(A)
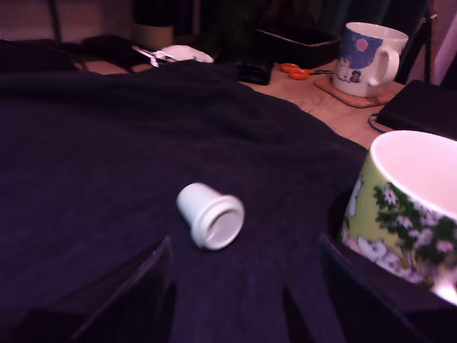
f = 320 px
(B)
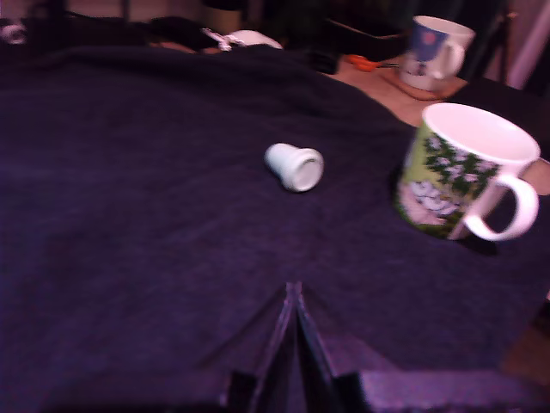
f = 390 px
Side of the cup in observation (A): right.
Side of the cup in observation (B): right.
